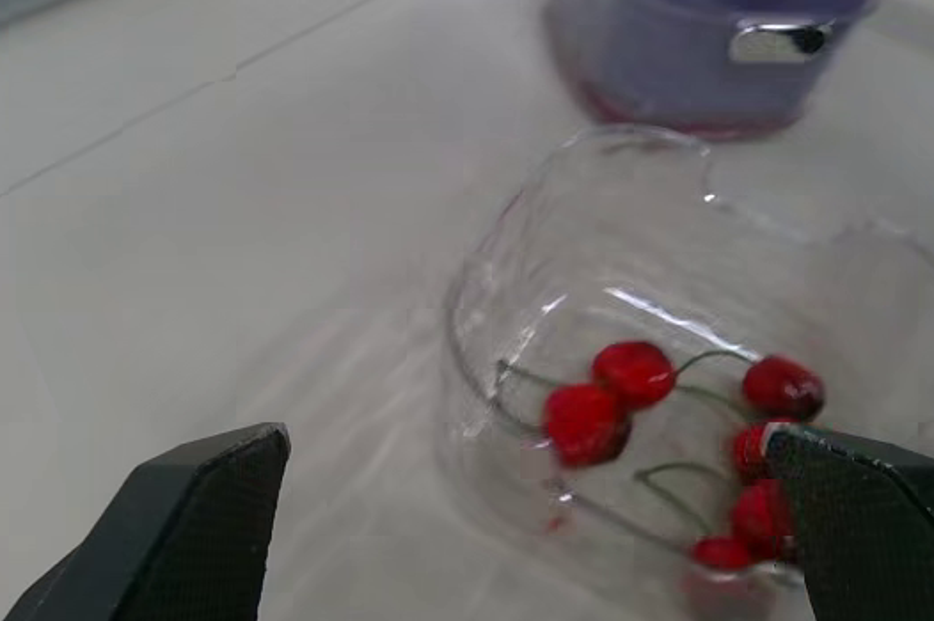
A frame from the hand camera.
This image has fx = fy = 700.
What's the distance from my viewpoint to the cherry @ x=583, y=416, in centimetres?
The depth is 25.0 centimetres.
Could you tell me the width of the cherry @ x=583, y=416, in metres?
Somewhere near 0.032 metres.
